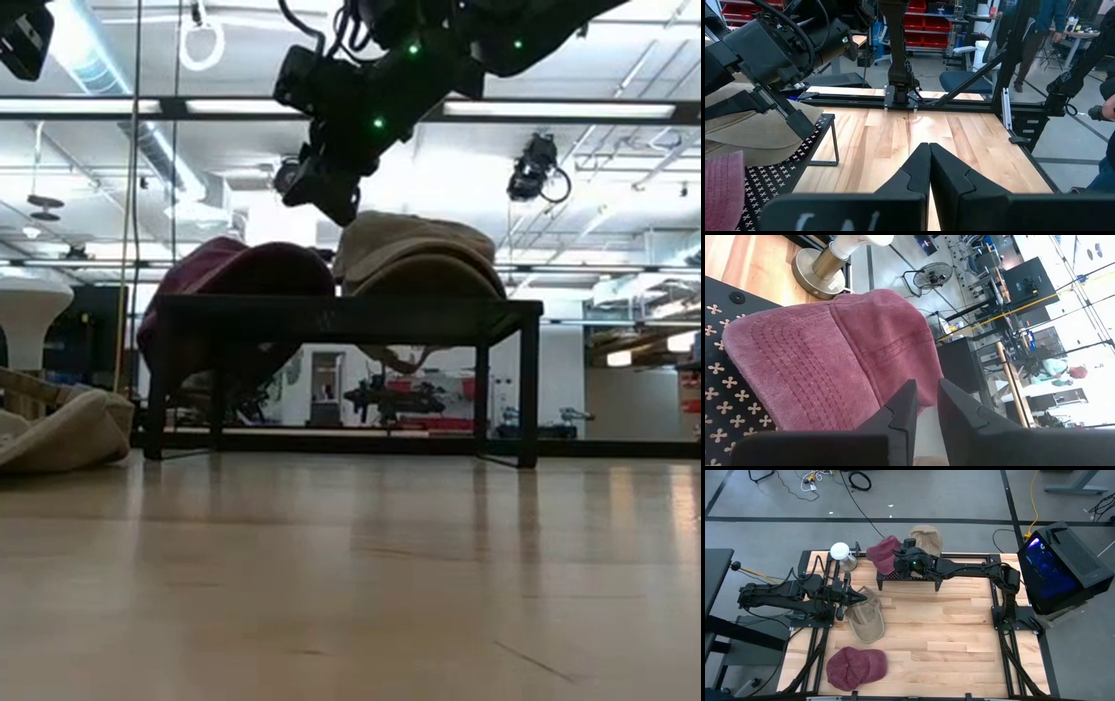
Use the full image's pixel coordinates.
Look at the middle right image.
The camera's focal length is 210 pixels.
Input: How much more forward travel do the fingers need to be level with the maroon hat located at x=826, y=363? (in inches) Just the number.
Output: 1.2
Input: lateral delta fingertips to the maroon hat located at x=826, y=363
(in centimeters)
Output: left by 6.5
